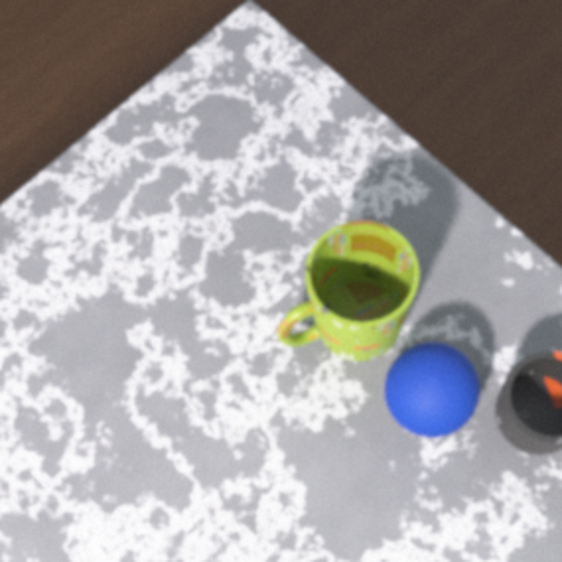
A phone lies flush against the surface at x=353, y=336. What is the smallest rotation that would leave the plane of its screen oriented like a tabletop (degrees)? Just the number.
87

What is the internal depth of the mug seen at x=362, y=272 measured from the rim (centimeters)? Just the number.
9.2

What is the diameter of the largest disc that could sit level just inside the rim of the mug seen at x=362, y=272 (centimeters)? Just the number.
6.9

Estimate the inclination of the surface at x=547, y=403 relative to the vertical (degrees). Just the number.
90

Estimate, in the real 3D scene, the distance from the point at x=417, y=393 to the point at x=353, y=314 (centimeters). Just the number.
10.4

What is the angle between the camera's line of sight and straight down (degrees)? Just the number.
22

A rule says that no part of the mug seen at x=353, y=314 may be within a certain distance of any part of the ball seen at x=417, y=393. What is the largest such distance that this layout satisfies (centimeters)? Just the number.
1.3

